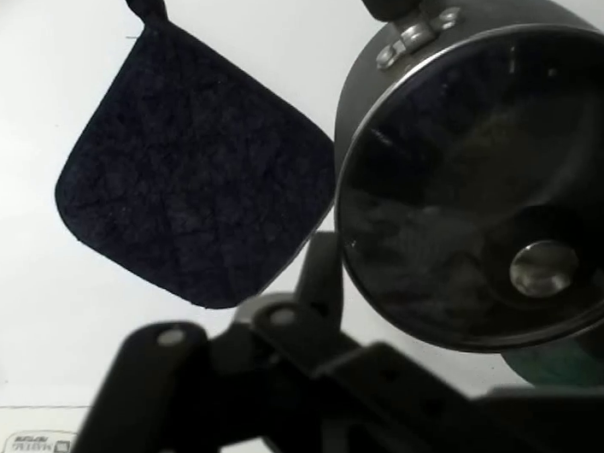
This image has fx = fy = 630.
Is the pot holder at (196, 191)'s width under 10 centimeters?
no

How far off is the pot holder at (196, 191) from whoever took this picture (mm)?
Estimated at 418 millimeters.

